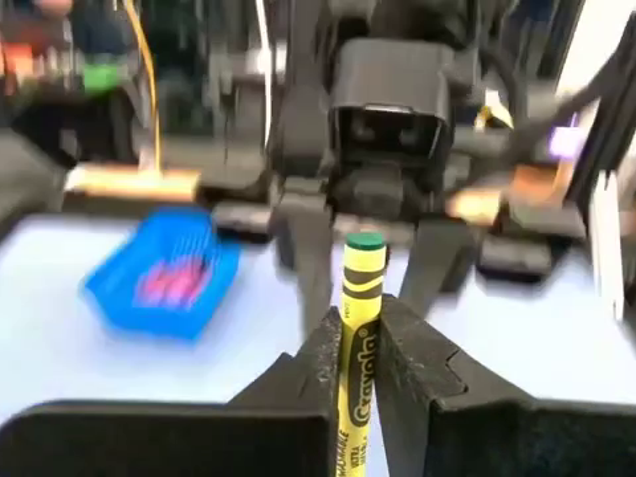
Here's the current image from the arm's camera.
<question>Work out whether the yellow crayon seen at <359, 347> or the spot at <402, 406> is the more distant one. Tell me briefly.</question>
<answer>The yellow crayon seen at <359, 347>, by depth.</answer>
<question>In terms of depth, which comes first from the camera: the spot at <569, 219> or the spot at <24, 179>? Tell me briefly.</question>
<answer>Looks like the spot at <569, 219>.</answer>
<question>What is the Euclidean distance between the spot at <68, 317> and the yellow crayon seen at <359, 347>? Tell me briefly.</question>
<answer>About 42.1 centimeters, straight-line.</answer>
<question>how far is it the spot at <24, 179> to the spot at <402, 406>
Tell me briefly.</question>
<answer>The distance is about 318.3 centimeters.</answer>
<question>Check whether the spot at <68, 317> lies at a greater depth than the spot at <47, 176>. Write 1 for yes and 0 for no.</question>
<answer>0</answer>
